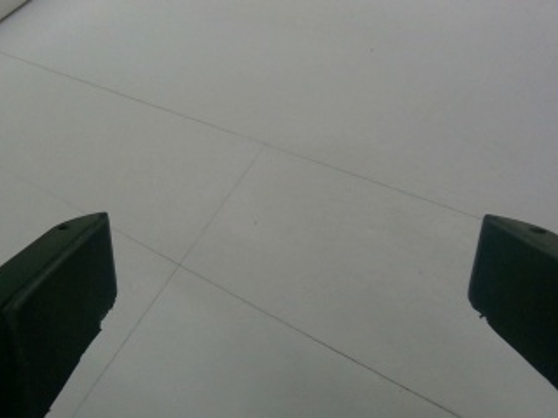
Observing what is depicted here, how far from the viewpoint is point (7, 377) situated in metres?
0.058

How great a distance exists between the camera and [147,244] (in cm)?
21.1

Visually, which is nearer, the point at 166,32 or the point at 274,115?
the point at 274,115

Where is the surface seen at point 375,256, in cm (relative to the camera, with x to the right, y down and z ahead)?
(4.8, 2.4, 19.4)

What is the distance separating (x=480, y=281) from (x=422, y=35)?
240mm

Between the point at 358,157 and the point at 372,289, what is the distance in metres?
0.081

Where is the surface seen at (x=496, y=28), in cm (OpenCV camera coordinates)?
(15.1, -12.6, 27.2)

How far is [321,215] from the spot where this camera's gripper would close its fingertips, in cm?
9.9

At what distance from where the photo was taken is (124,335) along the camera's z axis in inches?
7.28

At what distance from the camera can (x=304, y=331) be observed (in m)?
0.178

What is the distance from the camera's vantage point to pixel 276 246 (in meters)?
0.202

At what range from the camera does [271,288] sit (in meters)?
0.191

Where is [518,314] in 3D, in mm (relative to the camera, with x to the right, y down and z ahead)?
(50, 22, 82)

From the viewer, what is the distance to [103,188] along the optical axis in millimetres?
235

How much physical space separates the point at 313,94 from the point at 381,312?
150 millimetres

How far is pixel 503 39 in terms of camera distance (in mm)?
266

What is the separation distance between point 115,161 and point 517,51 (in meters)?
0.275

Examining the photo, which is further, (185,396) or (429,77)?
(429,77)

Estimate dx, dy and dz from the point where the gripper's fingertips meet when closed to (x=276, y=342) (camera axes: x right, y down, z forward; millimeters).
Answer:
(-3, 56, 64)

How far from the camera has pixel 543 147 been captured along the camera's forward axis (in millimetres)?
217

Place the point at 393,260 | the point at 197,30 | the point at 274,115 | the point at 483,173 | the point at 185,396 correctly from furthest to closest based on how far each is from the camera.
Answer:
the point at 197,30, the point at 274,115, the point at 483,173, the point at 393,260, the point at 185,396

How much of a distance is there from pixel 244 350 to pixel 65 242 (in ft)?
0.396

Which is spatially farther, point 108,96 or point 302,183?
point 108,96

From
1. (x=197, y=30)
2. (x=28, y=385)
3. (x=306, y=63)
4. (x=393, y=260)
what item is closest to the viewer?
(x=28, y=385)

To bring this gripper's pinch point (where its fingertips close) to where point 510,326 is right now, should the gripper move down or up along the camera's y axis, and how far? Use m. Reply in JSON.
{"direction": "down", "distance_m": 0.019}

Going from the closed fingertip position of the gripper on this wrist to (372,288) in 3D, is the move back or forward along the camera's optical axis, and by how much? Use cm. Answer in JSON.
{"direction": "forward", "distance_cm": 7.3}

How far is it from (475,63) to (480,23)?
0.044 m
